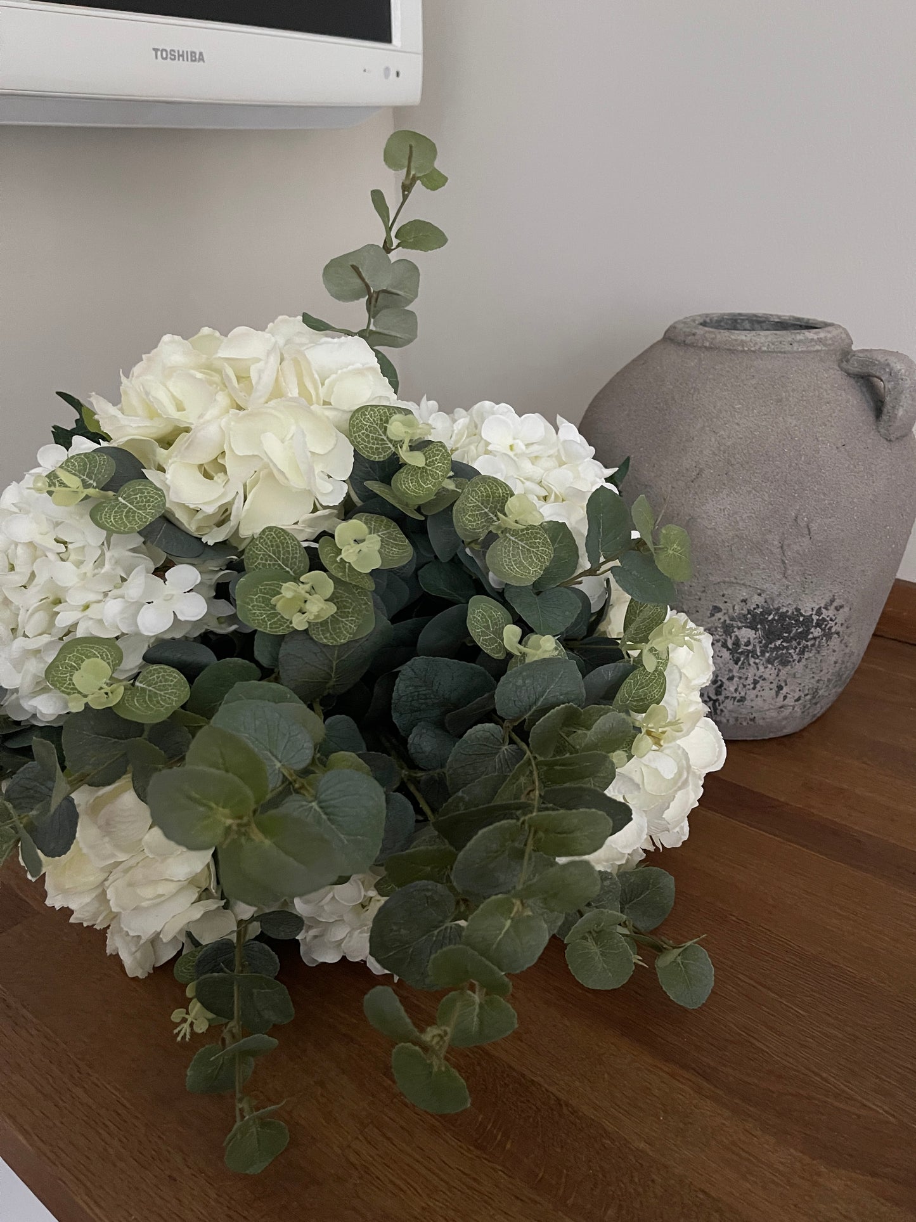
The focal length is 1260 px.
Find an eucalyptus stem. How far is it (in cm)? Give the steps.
Pixel: (237, 1014)
Edges: (237, 1122), (239, 921)
Span in the image = √((239 − 237)² + (1122 − 921)²) = 201 px
True span ≈ 9.8 cm
Distance from the camera = focal length × true span ÷ span in the image = 1260 × 9.8 ÷ 201 = 61.4 cm
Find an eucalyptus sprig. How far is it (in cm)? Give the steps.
Pixel: (378, 260)
Edges: (385, 375), (419, 134)
Span in the image = √((419 − 385)² + (375 − 134)²) = 243 px
True span ≈ 14.7 cm
Distance from the camera = focal length × true span ÷ span in the image = 1260 × 14.7 ÷ 243 = 76.2 cm
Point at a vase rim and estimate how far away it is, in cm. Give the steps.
Pixel: (757, 333)
Edges: (667, 330), (850, 337)
Span in the image = √((850 − 667)² + (337 − 330)²) = 183 px
True span ≈ 13.4 cm
Distance from the camera = focal length × true span ÷ span in the image = 1260 × 13.4 ÷ 183 = 92.3 cm
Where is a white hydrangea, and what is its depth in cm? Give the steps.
Pixel: (248, 425)
Edges: (116, 442), (395, 401)
Span in the image = √((395 − 116)² + (442 − 401)²) = 282 px
True span ≈ 13.7 cm
Distance from the camera = focal length × true span ÷ span in the image = 1260 × 13.7 ÷ 282 = 61.2 cm
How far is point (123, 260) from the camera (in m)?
1.133
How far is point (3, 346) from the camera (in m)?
1.059
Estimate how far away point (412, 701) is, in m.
0.632
